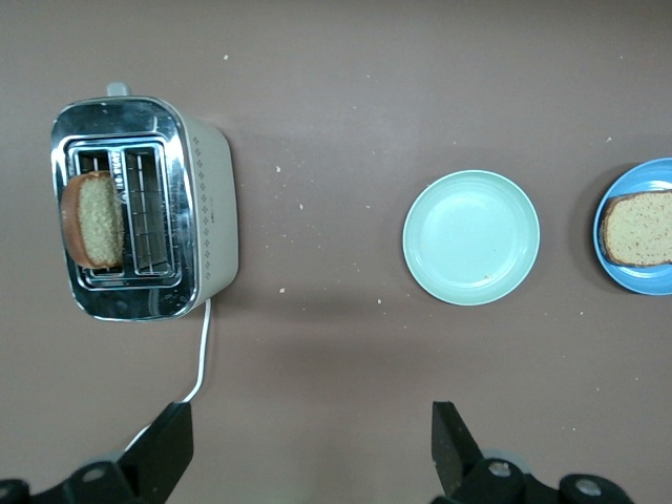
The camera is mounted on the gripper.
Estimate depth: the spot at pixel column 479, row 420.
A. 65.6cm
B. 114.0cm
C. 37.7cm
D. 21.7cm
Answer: A
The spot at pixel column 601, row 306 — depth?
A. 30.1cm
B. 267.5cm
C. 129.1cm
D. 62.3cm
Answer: D
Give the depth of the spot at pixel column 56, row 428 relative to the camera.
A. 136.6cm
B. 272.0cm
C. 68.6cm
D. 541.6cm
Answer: C
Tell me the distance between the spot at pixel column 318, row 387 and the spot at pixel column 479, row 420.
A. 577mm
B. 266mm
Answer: B
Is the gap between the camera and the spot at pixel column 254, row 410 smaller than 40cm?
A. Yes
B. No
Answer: B
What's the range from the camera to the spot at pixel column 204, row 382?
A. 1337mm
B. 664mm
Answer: B
